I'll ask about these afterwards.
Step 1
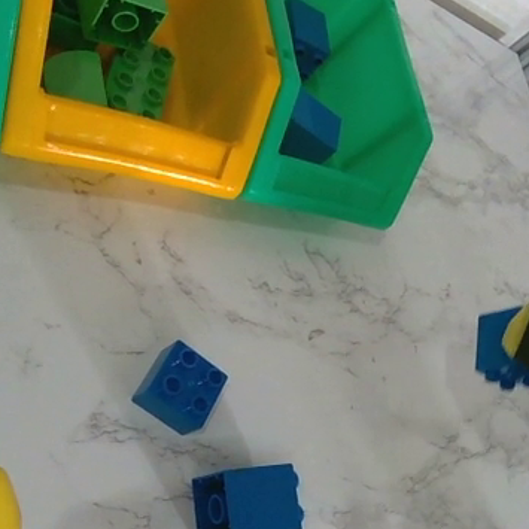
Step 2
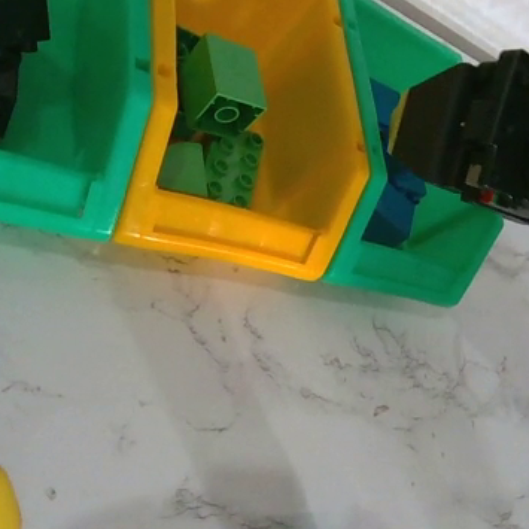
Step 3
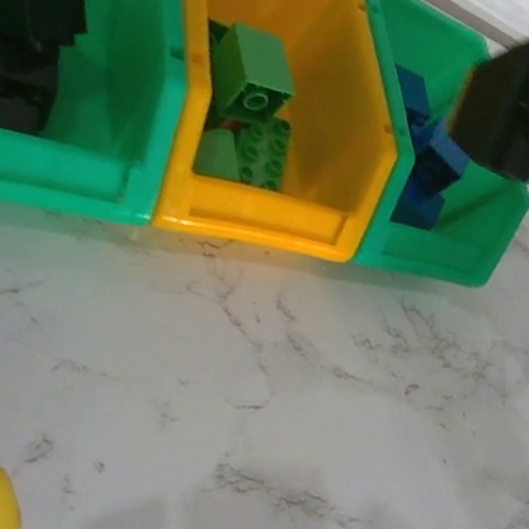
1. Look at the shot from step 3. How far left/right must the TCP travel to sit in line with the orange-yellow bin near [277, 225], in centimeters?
left 1.8 cm
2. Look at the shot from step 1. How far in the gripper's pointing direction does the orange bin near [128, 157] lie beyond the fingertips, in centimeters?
20.7 cm
